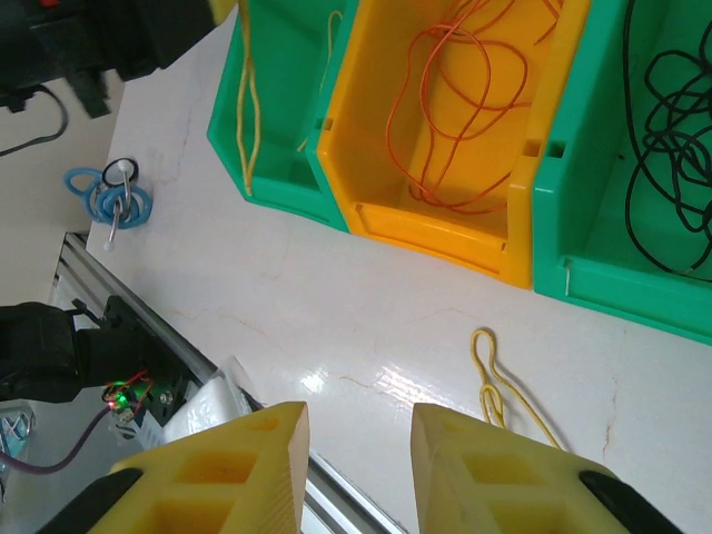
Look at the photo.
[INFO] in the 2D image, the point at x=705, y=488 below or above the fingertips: below
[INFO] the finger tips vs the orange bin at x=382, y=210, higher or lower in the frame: lower
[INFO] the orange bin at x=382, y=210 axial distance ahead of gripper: 0.174 metres
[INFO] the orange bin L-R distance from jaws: 0.013 metres right
